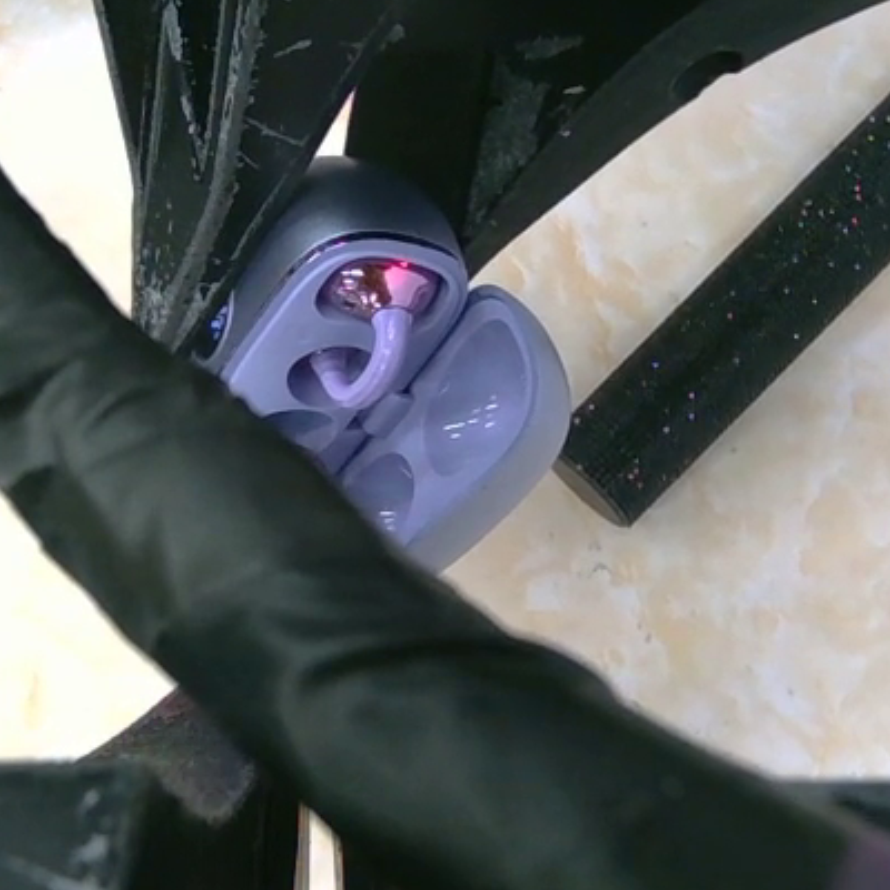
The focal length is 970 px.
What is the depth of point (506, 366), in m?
0.128
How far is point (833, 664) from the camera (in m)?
0.318
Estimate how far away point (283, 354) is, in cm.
12.9
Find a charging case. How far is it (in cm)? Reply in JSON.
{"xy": [437, 457], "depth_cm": 13.4}
